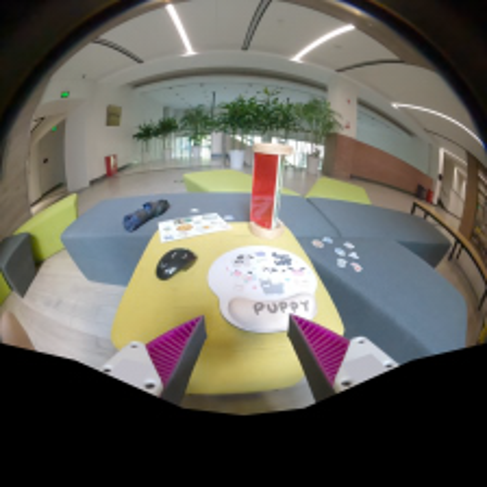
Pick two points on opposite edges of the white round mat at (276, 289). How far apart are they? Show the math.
True span ≈ 20.3 cm
Endpoints: (211, 289), (316, 289)
Span in pixels = 316 - 211 = 105 px
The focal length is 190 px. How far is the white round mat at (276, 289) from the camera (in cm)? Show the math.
Depth = focal length · true span / span in pixels = 190 · 20.3 / 105 = 36.7 cm
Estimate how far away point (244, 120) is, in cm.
332.9
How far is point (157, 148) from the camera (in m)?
5.505
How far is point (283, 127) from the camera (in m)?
3.568
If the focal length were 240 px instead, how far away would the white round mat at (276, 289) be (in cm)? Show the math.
Depth = focal length · true span / span in pixels = 240 · 20.3 / 105 = 46.4 cm
